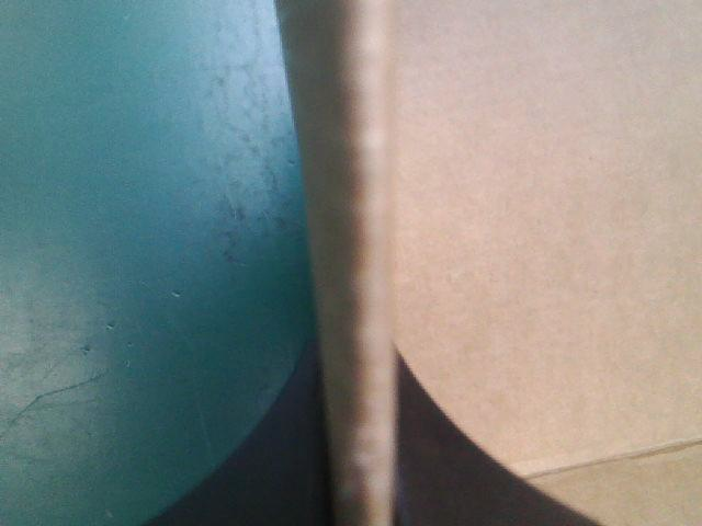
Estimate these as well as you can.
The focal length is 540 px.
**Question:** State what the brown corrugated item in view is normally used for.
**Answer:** Packing and storing things

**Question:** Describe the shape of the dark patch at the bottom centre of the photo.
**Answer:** It is roughly triangular, narrowing towards the top.

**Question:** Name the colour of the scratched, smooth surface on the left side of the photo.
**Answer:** The surface is teal green.

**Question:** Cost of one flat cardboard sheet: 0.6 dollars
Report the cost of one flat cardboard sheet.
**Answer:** One flat cardboard sheet costs 0.6 dollars.

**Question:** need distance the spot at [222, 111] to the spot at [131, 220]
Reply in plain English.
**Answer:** The distance is about 2.4 in.

